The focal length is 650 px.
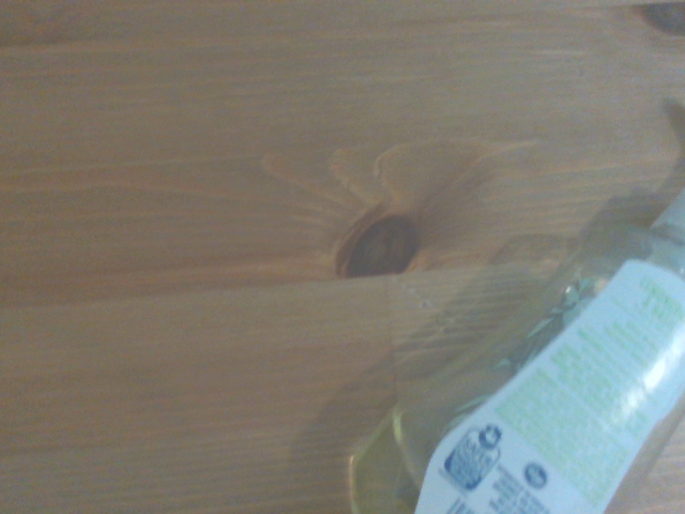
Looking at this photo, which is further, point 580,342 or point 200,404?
point 200,404

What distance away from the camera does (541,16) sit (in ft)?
0.805

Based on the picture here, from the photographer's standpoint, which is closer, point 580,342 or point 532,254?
point 580,342

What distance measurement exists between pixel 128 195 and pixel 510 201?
13.5cm

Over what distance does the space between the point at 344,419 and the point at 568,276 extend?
0.093 meters

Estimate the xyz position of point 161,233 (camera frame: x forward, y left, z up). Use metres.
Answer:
(0.226, 0.062, 0.011)

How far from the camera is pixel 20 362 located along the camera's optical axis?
21.7 centimetres

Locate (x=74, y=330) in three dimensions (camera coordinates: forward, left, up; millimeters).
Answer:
(220, 89, -22)

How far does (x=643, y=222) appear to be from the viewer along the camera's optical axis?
0.234m

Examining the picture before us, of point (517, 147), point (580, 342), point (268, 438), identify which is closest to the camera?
point (580, 342)

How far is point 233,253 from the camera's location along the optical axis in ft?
0.741

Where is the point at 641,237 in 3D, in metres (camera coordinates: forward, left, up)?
(0.227, -0.105, 0.010)

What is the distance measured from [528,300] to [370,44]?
0.109 m

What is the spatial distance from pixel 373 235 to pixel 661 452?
0.122 meters

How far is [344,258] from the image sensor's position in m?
0.227

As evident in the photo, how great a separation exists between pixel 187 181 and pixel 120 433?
0.289 ft

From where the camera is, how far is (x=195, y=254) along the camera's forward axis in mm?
225

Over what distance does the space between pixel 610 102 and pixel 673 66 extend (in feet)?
0.095

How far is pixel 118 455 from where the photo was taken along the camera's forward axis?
214mm

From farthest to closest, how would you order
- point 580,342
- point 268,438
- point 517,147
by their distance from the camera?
1. point 517,147
2. point 268,438
3. point 580,342

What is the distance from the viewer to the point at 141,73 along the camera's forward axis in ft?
0.772

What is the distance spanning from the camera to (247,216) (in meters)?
0.228
